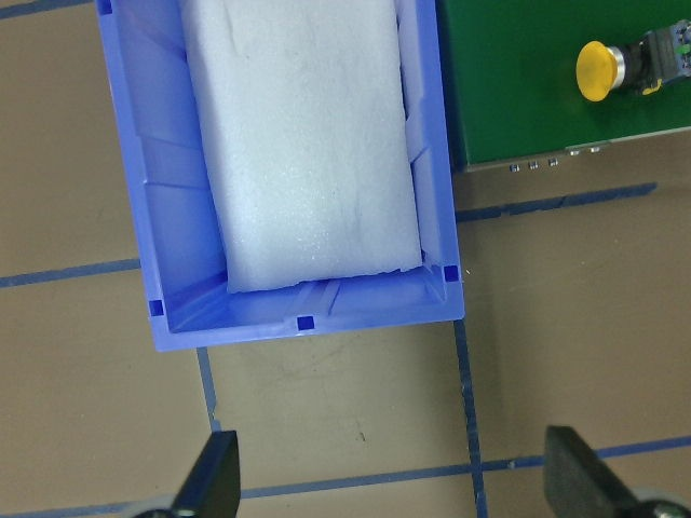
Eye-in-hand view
Input: Where does the yellow button sit laterally compared with the fingertips? A rough figure will do.
Output: Right: 156 mm.
Input: What's the along-axis gap between the gripper tips and the yellow button? A rough figure will do.
Output: About 197 mm.
Input: Does the hand have to go higher or lower in its camera image to point at the yellow button?
Output: Up.
